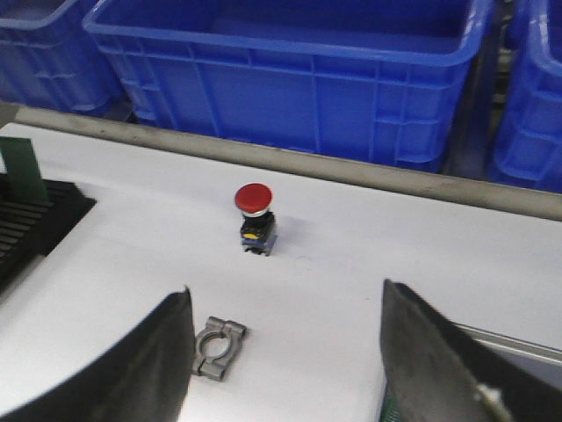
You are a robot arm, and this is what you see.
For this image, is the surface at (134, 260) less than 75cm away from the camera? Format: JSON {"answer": true}
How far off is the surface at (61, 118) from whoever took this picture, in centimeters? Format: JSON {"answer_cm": 65.0}
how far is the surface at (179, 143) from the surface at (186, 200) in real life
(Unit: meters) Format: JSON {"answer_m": 0.099}
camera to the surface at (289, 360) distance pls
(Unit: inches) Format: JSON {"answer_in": 15.1}
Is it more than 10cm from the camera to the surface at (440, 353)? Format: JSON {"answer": false}
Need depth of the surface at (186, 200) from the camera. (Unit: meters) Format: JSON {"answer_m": 0.538}
